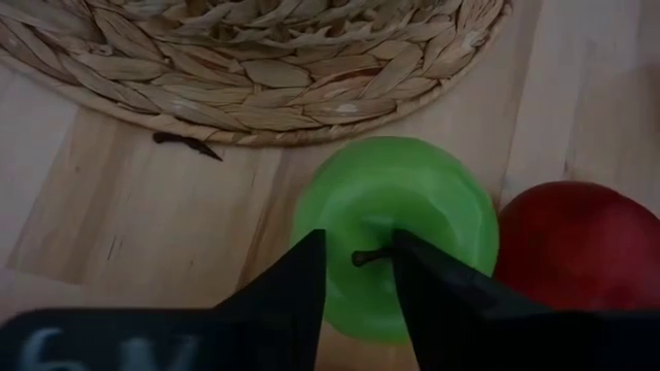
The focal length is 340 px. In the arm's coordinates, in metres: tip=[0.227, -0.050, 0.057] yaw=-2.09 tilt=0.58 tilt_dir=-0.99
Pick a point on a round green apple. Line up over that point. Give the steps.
Round green apple: at (392, 232)
Spot straight below the gripper: (363, 246)
Offset right in the picture: about 0.006 m
Offset up in the picture: about 0.005 m
Picture right, in the arm's axes = (cos(yaw), sin(yaw)) = (cos(-2.09), sin(-2.09)) = (-0.496, -0.868)
Picture up, in the arm's axes = (-sin(yaw), cos(yaw)) = (0.868, -0.496)
Move = offset right * picture right + offset up * picture up = 0.006 * (-0.496, -0.868) + 0.005 * (0.868, -0.496) = (0.001, -0.008) m
Goal = tip + move = (0.227, -0.050) + (0.001, -0.008) = (0.228, -0.058) m
Length of the move = sqrt(0.001^2 + (-0.008)^2) = 0.008 m
Lined up to begin with (within 0.02 m)? 0.008 < 0.02, so yes
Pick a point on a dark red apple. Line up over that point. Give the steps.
Dark red apple: at (578, 242)
Spot straight below the gripper: (363, 246)
Offset right in the picture: about 0.106 m
Offset up in the picture: about 0.002 m
Picture right, in the arm's axes = (cos(yaw), sin(yaw)) = (cos(-2.09), sin(-2.09)) = (-0.496, -0.868)
Picture up, in the arm's axes = (-sin(yaw), cos(yaw)) = (0.868, -0.496)
Move = offset right * picture right + offset up * picture up = 0.106 * (-0.496, -0.868) + 0.002 * (0.868, -0.496) = (-0.051, -0.093) m
Goal = tip + move = (0.227, -0.050) + (-0.051, -0.093) = (0.176, -0.143) m
Length of the move = sqrt((-0.051)^2 + (-0.093)^2) = 0.106 m
Lined up to begin with (within 0.02 m)? 0.106 >= 0.02, so no
